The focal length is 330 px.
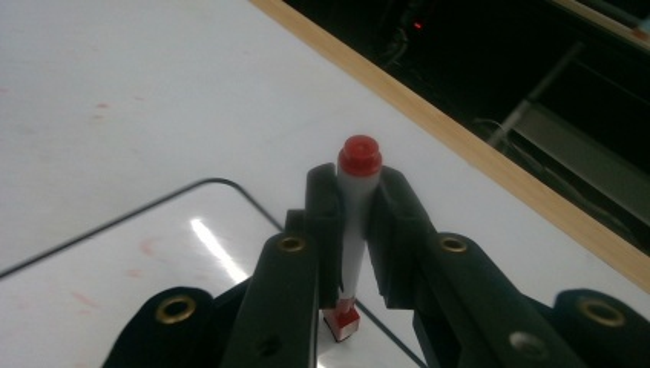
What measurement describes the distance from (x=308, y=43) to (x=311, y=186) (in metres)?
0.37

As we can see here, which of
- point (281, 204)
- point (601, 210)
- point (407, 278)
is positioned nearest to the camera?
point (407, 278)

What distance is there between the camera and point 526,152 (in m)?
1.44

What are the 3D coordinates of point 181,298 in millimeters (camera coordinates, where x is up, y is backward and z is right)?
(-21, -61, -26)

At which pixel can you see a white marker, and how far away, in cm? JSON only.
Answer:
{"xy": [354, 230], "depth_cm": 9.7}

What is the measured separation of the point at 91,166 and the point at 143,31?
0.559 feet

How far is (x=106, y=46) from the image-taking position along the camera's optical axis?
26.9cm

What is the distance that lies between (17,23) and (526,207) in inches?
17.40

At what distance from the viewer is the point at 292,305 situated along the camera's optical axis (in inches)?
2.19

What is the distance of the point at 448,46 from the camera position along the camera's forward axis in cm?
158.2

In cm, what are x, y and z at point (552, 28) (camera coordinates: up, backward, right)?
(57.8, -122.9, 84.9)

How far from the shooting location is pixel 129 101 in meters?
0.23

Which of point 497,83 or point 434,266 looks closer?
point 434,266

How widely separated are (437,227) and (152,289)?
0.19 m

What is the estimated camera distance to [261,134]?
0.26 meters

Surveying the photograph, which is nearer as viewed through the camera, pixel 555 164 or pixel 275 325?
pixel 275 325

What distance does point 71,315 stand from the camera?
0.450 ft

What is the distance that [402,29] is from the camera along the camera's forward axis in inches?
64.61
